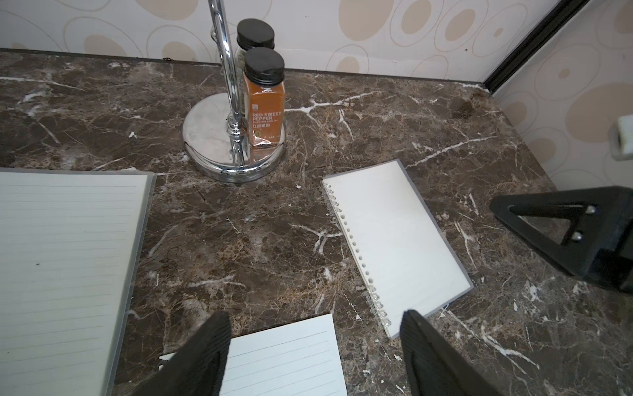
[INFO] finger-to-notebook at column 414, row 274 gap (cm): 25.0
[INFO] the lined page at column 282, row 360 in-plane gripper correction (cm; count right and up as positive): -3.3, -15.9
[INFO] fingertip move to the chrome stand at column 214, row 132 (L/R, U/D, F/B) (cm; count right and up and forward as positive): -13.8, +2.4, +25.1
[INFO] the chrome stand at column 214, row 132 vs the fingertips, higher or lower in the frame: higher
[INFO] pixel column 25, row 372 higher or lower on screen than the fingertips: lower
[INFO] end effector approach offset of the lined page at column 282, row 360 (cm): 7.2
